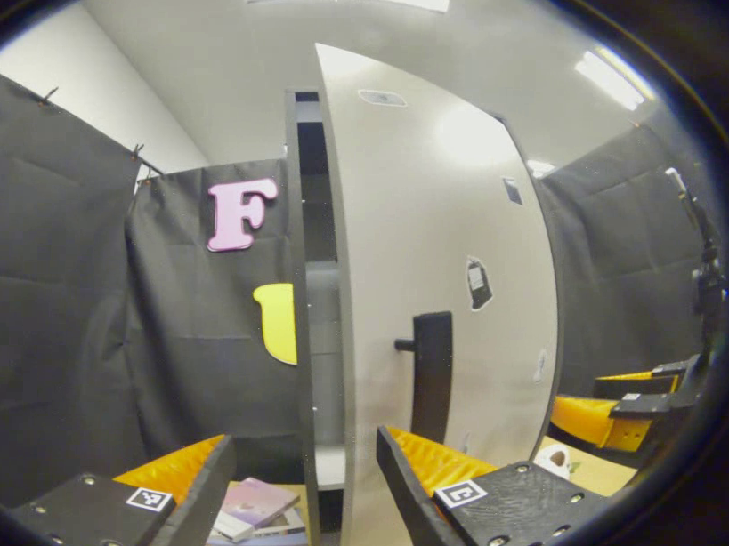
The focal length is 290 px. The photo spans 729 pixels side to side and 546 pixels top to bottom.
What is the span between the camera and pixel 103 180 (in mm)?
691

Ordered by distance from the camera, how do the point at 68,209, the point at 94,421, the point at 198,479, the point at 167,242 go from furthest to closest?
the point at 167,242, the point at 68,209, the point at 94,421, the point at 198,479

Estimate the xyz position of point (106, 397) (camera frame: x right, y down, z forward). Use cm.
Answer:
(-79.2, 46.0, 53.9)

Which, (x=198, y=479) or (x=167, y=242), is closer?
(x=198, y=479)

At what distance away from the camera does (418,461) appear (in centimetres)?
10.1

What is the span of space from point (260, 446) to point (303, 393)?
744mm

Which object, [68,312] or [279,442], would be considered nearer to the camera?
[68,312]

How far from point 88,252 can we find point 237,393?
76.8 cm

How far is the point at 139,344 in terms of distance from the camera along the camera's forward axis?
736 mm

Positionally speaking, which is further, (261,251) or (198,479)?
(261,251)

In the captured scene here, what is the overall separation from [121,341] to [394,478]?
1.040 meters

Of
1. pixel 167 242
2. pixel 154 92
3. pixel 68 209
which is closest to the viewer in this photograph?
pixel 68 209

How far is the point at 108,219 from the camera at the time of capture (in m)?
0.719

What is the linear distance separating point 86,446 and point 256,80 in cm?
273.2

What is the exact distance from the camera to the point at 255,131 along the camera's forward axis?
2.355 metres

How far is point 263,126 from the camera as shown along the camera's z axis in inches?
91.07

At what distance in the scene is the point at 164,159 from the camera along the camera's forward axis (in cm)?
165.8

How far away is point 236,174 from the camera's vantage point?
1.057 meters

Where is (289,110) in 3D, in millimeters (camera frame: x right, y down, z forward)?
(-92, -274, 347)

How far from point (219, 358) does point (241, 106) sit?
2.392m

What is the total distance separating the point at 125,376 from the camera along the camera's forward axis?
64.8cm

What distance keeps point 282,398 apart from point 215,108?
8.568 feet

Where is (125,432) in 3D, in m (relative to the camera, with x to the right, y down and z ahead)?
(-0.754, 0.621, 0.546)
